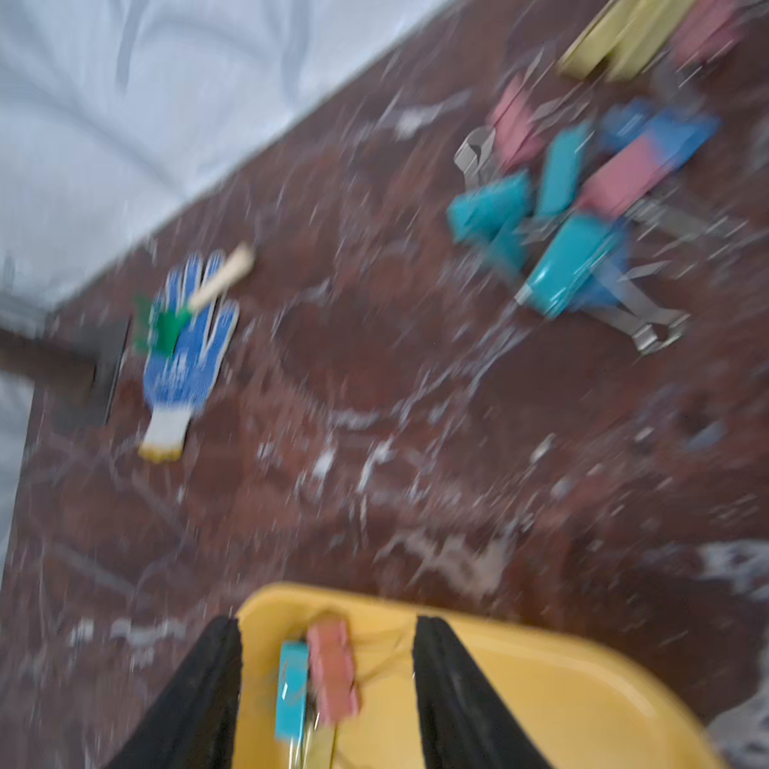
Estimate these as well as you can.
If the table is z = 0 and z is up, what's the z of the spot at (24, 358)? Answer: Relative to the table, the height of the spot at (24, 358) is 9.4 centimeters.
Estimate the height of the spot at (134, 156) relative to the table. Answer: The spot at (134, 156) is 6.5 centimeters above the table.
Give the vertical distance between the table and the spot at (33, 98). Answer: Relative to the table, the height of the spot at (33, 98) is 17.4 centimeters.
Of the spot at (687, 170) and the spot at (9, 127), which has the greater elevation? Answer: The one that's higher is the spot at (9, 127).
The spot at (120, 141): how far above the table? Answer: The spot at (120, 141) is 8.7 centimeters above the table.
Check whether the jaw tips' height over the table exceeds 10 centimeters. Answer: Yep
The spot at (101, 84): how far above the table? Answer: Relative to the table, the height of the spot at (101, 84) is 13.7 centimeters.
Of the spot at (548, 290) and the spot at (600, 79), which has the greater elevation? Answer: The one that's higher is the spot at (548, 290).
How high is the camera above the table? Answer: The lens's height over the table is 28.7 centimeters.
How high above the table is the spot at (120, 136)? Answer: The spot at (120, 136) is 9.0 centimeters above the table.
